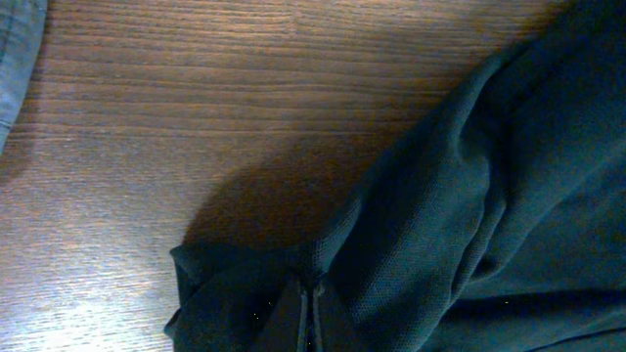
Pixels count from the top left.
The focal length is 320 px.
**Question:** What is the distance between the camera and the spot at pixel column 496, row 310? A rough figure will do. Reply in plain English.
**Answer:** Maybe 196 mm.

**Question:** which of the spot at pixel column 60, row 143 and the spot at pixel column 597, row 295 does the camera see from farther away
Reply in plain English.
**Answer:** The spot at pixel column 597, row 295, by depth.

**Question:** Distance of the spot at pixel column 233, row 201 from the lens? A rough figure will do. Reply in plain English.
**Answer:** Estimated at 174 mm.

